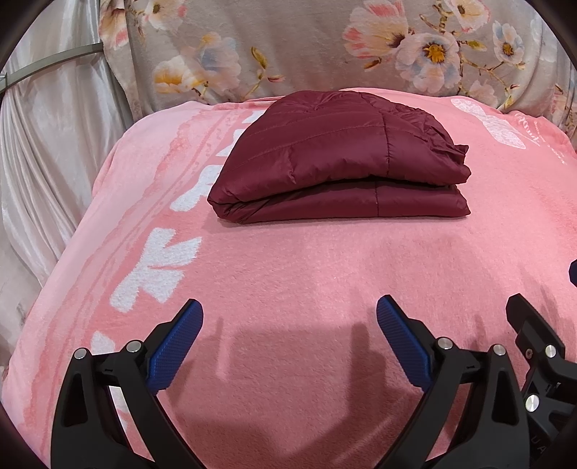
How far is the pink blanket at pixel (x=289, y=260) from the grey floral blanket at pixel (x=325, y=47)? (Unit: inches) roughly 20.6 inches
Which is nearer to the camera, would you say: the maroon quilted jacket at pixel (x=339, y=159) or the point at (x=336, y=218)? The maroon quilted jacket at pixel (x=339, y=159) sits closer.
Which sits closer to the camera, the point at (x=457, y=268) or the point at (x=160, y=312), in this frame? the point at (x=457, y=268)
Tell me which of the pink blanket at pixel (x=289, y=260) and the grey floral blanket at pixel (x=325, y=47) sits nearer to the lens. The pink blanket is closer.
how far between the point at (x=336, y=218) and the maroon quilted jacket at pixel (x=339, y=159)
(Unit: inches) That's roughly 2.2 inches.
